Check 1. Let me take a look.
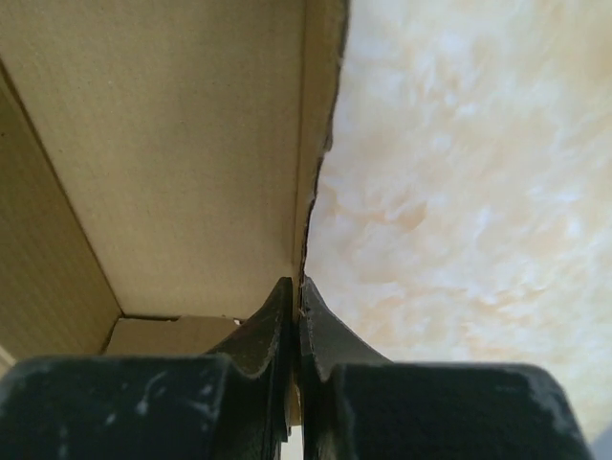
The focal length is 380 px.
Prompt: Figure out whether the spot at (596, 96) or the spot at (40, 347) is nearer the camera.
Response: The spot at (40, 347).

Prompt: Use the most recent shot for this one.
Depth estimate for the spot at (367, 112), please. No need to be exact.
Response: 0.19 meters.

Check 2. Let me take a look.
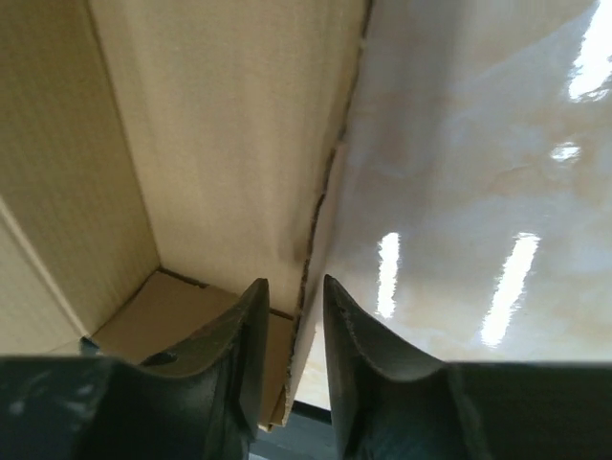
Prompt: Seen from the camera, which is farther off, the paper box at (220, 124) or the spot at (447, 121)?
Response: The paper box at (220, 124).

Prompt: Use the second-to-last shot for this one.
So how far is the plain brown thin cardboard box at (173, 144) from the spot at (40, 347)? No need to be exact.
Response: 0.09 meters.

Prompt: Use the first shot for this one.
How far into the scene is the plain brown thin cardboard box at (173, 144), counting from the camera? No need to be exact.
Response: 0.14 meters.

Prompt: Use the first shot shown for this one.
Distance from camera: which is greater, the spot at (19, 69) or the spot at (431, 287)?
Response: The spot at (431, 287).

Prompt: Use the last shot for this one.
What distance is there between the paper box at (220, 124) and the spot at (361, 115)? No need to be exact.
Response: 0.05 meters.

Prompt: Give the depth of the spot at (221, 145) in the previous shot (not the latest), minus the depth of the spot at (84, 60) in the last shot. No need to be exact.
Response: 0.03 meters.

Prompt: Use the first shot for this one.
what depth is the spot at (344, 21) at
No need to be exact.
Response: 0.16 meters.

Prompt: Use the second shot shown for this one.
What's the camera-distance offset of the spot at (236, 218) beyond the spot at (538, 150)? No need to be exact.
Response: 0.06 meters.

